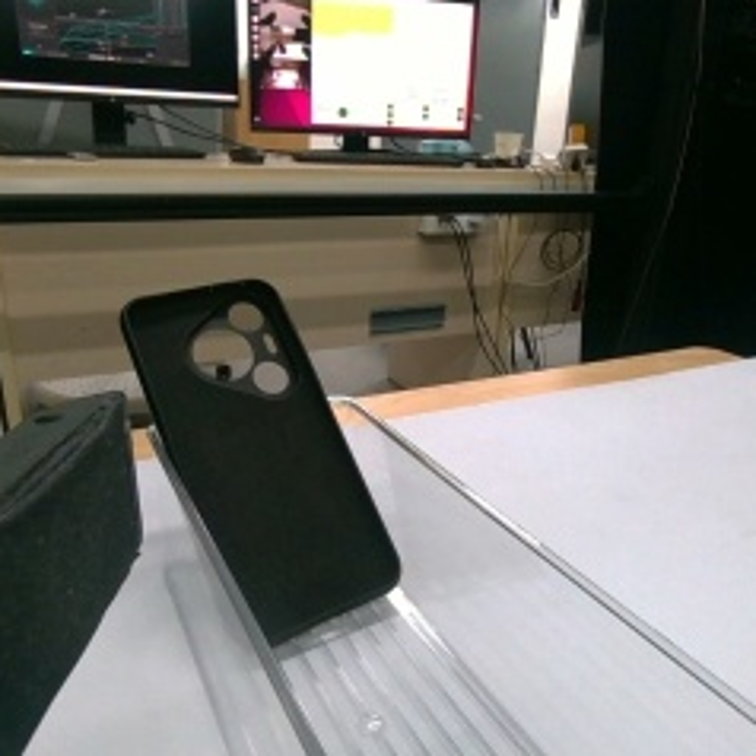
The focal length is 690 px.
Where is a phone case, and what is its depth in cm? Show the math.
Pixel: (246, 427)
Opposite edges: (185, 291), (332, 615)
Span in the image = sqrt((332 - 185)^2 + (615 - 291)^2) = 356 px
Real span ≈ 16.5 cm
Distance = focal length * real span / span in the image = 690 * 16.5 / 356 = 32.0 cm
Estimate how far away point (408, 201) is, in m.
1.25
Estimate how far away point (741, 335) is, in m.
1.54
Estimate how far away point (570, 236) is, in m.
1.83
